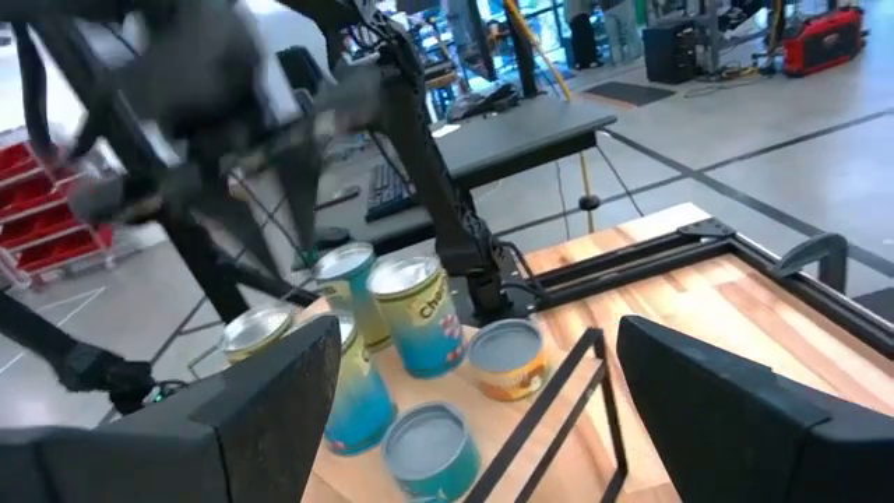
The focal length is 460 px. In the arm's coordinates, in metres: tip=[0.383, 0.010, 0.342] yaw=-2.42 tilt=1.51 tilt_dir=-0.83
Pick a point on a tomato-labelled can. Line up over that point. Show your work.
Tomato-labelled can: at (365, 411)
Where the gripper would land: below the picture
Error right in the picture ≈ -0.128 m
Error up in the picture ≈ 0.182 m
Picture right, in the arm's axes = (cos(yaw), sin(yaw)) = (cos(-2.42), sin(-2.42)) = (-0.751, -0.661)
Picture up, in the arm's axes = (-sin(yaw), cos(yaw)) = (0.661, -0.751)
Move = error right × picture right + error up × picture up = -0.128 × (-0.751, -0.661) + 0.182 × (0.661, -0.751) = (0.216, -0.052) m
Goal = tip + move = (0.383, 0.010) + (0.216, -0.052) = (0.599, -0.042) m
Length of the move = √(0.216² + (-0.052)²) = 0.222 m
Already lined up (within 0.02 m)? 0.222 ≥ 0.02, so no
